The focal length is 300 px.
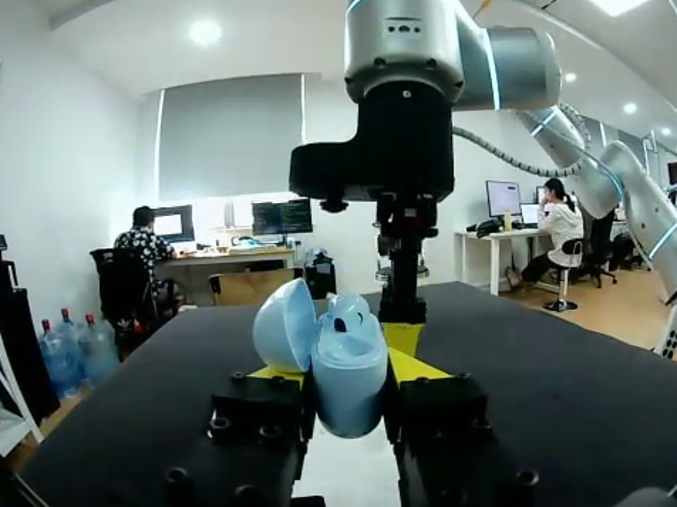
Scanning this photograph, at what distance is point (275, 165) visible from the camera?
9.050ft

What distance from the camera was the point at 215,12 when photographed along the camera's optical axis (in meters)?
1.490

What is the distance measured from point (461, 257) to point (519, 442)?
2859mm

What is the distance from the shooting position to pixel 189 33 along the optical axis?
1667mm

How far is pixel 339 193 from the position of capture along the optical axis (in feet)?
0.660

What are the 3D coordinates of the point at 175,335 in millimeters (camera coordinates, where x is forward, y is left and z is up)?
(463, 289, -149)

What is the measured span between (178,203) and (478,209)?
306.1 cm

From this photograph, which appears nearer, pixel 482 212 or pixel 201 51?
pixel 201 51

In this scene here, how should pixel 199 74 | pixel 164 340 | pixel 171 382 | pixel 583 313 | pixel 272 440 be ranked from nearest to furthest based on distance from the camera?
pixel 272 440, pixel 171 382, pixel 164 340, pixel 583 313, pixel 199 74

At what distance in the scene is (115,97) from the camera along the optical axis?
198.7 cm

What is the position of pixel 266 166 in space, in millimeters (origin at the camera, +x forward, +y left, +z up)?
(2747, 696, 828)

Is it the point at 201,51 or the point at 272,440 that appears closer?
the point at 272,440

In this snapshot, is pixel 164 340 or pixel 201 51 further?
pixel 201 51

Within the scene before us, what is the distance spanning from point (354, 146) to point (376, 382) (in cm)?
14.3

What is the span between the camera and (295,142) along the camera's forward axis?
9.073 feet

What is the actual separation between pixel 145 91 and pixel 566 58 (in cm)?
450.3

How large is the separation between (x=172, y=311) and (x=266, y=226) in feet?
3.702

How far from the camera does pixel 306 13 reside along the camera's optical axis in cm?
169.6

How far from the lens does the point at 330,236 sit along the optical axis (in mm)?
2870

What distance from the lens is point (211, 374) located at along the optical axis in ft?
1.097

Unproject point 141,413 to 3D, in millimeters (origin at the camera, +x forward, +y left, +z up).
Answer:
(230, 206, -170)

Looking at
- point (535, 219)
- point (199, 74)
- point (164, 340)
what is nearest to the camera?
point (164, 340)

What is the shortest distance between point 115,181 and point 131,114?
78.1 centimetres
